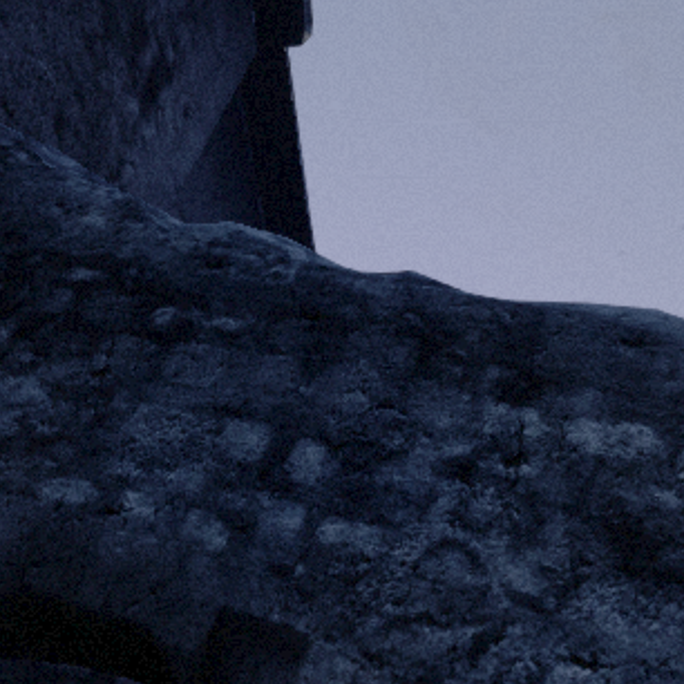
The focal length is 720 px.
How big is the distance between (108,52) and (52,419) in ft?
8.99

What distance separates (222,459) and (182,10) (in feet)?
11.9

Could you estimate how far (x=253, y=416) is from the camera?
54.9 inches

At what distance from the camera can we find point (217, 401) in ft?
4.69

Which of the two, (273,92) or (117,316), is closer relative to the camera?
(117,316)

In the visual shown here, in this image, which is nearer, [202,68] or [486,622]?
[486,622]

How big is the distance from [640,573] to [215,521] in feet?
2.37

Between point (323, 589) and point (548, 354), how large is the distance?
628 millimetres

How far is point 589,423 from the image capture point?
1.31m

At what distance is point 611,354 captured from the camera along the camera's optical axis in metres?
1.39

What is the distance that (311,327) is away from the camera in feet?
4.92

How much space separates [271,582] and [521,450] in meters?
0.51

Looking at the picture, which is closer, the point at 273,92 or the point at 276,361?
the point at 276,361

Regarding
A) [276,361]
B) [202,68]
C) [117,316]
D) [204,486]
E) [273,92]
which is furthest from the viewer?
[273,92]

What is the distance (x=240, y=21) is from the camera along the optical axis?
4992mm

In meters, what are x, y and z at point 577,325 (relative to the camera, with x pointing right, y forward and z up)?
(0.46, 1.43, 0.02)

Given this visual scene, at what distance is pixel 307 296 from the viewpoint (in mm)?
1551

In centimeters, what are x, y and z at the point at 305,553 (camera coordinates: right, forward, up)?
(-7, 121, -37)

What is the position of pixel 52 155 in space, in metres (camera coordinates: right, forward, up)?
(-0.94, 2.37, 0.59)

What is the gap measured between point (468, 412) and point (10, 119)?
102 inches

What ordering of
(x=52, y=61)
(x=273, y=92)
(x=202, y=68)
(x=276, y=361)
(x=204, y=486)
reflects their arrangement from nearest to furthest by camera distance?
(x=204, y=486)
(x=276, y=361)
(x=52, y=61)
(x=202, y=68)
(x=273, y=92)

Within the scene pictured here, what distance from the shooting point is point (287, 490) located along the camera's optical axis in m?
1.28

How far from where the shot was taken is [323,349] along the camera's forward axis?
1.46 meters
